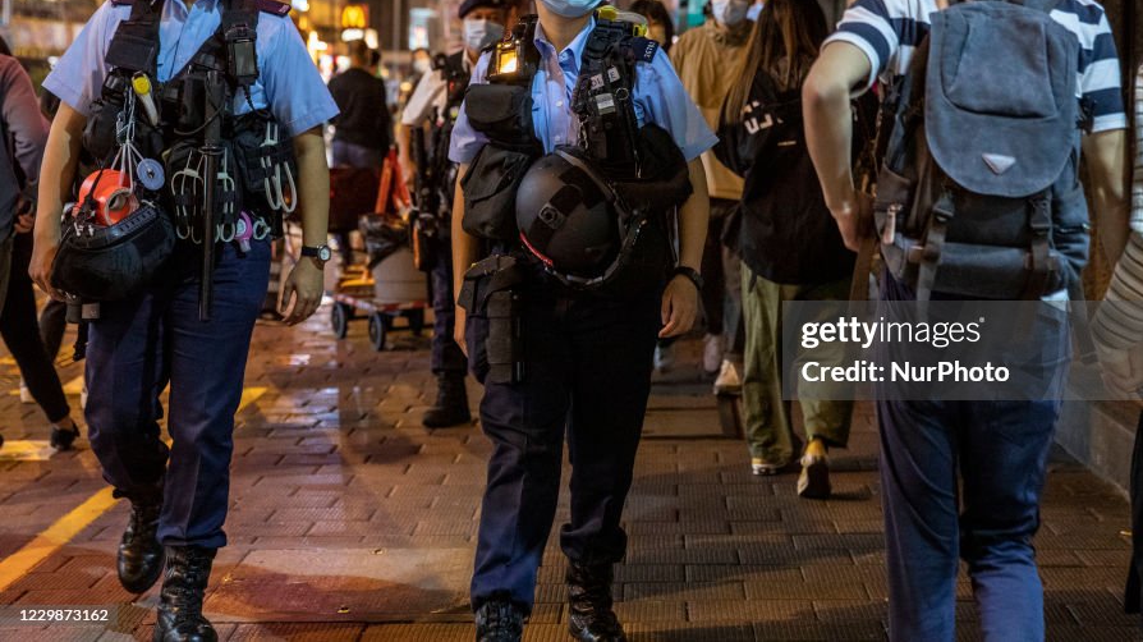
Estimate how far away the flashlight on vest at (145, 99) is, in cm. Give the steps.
Endpoints: (139, 73), (154, 125)
Physical size ≈ 15.4 cm
Size in the image = √((154 − 139)² + (125 − 73)²) = 54 px
Focal length ≈ 1470 px
Depth = focal length × physical size / size in the image = 1470 × 15.4 / 54 = 419.2 cm
